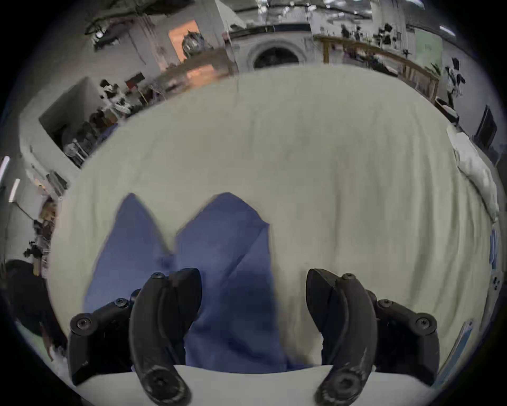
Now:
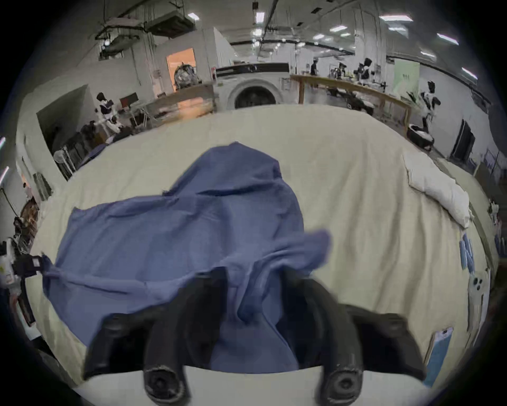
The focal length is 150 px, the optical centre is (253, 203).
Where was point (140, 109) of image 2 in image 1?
[148, 85]
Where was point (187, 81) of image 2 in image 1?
[197, 49]
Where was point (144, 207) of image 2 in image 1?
moved
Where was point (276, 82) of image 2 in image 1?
[298, 42]
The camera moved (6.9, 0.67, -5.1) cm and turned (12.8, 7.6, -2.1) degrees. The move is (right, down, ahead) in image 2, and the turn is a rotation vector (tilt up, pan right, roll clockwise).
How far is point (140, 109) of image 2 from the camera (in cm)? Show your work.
Same point in image 1: (148, 85)
Lens distortion: too large to triangulate
Depth by eye ≈ 101.4 cm
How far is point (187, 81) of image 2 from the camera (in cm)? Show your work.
Same point in image 1: (197, 49)
Lens distortion: too large to triangulate
Depth by eye ≈ 102.1 cm
